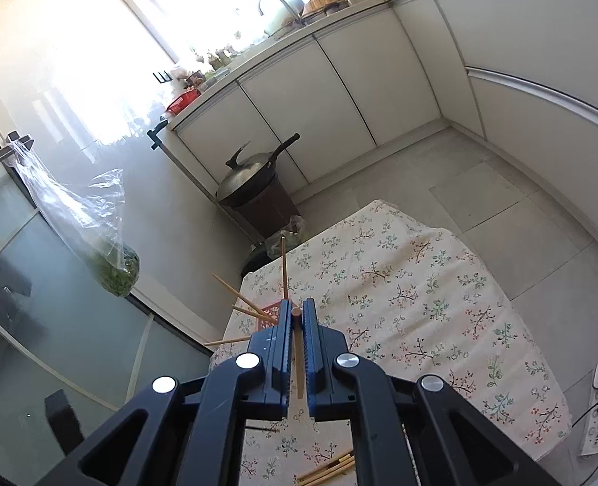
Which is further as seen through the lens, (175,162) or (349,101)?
(349,101)

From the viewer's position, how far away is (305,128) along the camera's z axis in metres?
1.216

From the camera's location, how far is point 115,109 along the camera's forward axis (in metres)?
0.814

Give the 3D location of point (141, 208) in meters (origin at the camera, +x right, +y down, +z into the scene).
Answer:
(-0.537, -0.117, 0.807)

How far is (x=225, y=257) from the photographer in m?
1.164

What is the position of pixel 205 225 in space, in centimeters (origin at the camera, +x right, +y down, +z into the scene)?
(-40.7, -7.6, 112.5)

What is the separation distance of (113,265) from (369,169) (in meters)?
1.278

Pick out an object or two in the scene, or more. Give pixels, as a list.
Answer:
- round wooden chopstick [297,360]

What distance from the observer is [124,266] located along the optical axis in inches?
15.55

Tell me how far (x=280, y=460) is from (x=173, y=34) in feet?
7.461

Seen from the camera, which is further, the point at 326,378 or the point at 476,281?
the point at 476,281

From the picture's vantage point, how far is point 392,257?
528 mm

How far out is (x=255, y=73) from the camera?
103.6cm

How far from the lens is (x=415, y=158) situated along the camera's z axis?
3.942 feet

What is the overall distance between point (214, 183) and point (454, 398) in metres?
1.440

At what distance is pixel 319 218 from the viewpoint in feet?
4.279

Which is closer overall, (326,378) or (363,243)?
(326,378)

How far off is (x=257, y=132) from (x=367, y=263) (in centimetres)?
94.0
